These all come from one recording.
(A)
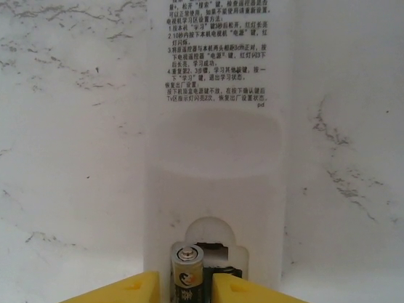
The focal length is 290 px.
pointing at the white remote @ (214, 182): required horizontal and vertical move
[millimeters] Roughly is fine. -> Right: 9 mm; up: 32 mm
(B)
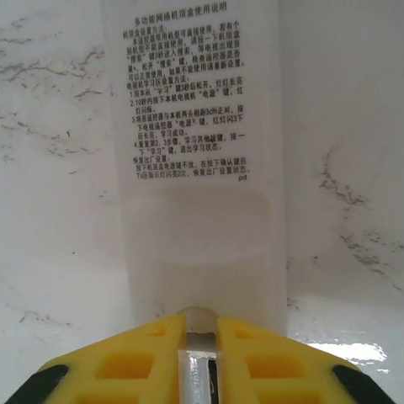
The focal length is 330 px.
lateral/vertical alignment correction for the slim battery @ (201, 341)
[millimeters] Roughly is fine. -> Right: 0 mm; down: 5 mm
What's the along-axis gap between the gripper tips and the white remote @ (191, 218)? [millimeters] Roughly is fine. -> 11 mm
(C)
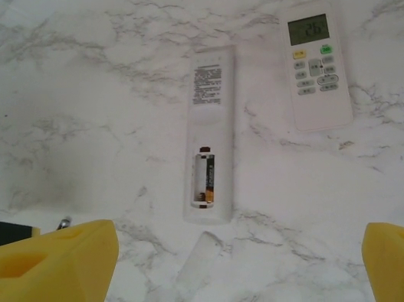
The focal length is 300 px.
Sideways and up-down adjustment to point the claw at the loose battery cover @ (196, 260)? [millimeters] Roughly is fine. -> Left: 45 mm; down: 185 mm
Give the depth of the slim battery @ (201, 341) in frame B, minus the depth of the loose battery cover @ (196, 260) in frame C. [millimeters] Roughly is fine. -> -210 mm
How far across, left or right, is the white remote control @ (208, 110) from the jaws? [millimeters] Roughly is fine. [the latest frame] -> Left: 33 mm
